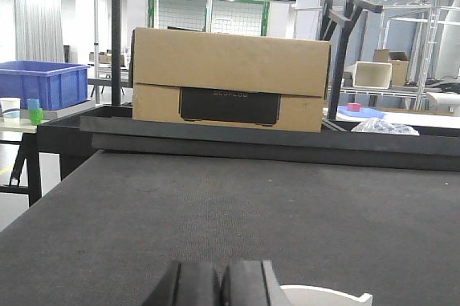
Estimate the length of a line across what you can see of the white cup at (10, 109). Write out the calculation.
Actual size ≈ 7.1 cm
Edge pixels: (10, 98), (10, 118)
Size in the image = 118 − 98 = 20 px
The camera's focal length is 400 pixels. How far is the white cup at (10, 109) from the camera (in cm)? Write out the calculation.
Depth = focal length × actual size / size in the image = 400 × 7.1 / 20 = 142.0 cm
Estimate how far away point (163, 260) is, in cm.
46.9
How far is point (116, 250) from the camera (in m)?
0.488
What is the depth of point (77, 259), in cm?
46.1
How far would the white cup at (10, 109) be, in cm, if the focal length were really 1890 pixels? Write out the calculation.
Depth = focal length × actual size / size in the image = 1890 × 7.1 / 20 = 671.0 cm
